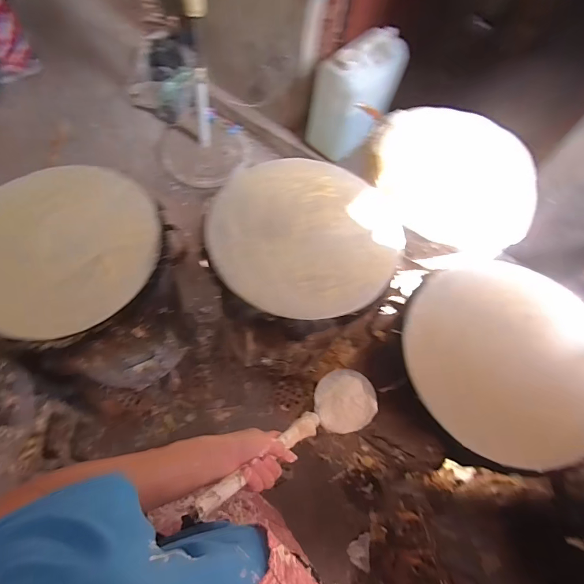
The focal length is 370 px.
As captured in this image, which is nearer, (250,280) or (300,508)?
(250,280)

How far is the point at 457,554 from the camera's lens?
0.911 meters

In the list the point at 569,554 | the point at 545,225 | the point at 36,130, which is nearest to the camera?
the point at 569,554

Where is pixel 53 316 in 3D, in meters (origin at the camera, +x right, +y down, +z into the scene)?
(-0.423, 0.043, 0.611)

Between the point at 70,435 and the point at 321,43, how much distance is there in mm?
1787

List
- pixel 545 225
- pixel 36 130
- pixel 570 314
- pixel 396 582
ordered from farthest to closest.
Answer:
pixel 36 130 → pixel 545 225 → pixel 396 582 → pixel 570 314

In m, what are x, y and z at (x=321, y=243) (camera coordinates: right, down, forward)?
(0.052, -0.092, 0.723)

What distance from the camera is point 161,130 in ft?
6.018

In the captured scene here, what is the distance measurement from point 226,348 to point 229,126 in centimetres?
123.9

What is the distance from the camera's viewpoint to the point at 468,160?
102.1 centimetres

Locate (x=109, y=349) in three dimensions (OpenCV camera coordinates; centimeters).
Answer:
(-39.1, 12.3, 74.7)

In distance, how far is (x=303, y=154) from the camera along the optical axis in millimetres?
1878

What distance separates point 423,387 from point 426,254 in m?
0.404

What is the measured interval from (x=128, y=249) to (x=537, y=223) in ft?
4.987

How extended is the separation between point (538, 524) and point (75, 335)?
2.993 feet

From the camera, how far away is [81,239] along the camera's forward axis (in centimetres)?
67.5

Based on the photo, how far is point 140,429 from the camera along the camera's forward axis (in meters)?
1.254

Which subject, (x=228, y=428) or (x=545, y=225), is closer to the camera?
(x=228, y=428)

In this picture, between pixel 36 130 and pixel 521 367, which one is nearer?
pixel 521 367

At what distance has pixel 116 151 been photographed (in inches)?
73.65

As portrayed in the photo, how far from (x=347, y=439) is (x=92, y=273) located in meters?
1.072

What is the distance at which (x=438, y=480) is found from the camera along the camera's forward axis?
1.285 m

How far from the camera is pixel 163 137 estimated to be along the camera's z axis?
184.5cm
